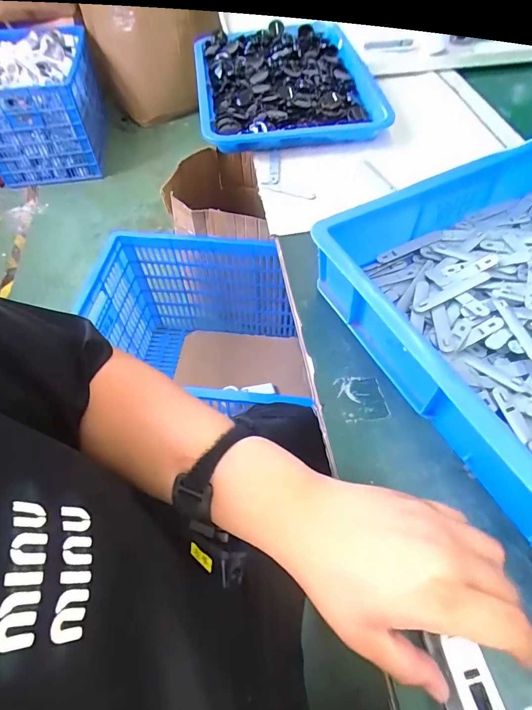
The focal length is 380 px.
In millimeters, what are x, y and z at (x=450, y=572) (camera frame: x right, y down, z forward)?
(102, 120, 212)

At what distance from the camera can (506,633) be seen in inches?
8.00

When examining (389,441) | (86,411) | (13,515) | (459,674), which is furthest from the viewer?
(389,441)

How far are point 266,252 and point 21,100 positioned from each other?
1.235 m

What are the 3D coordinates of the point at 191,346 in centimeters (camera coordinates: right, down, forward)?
(-27.5, -3.0, 141.9)

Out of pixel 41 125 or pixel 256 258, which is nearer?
pixel 256 258

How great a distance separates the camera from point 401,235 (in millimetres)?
469

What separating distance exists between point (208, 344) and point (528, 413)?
1.154m

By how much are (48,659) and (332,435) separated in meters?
0.268

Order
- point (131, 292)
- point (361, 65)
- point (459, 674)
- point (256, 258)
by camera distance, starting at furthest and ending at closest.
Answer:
point (131, 292)
point (256, 258)
point (361, 65)
point (459, 674)

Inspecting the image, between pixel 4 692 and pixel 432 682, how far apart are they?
0.754 ft

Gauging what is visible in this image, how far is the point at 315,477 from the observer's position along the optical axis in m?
0.273

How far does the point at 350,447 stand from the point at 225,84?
2.400 ft

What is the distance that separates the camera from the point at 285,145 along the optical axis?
0.650 m

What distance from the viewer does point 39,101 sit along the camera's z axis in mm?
1442

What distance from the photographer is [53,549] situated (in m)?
0.196

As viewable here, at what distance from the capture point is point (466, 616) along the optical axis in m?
0.199

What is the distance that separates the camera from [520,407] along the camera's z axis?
0.358m

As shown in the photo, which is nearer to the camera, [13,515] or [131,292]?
[13,515]

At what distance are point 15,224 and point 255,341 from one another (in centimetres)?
122.0

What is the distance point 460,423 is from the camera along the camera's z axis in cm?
34.5

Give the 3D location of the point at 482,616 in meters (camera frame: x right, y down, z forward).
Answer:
(0.114, 0.137, 0.202)
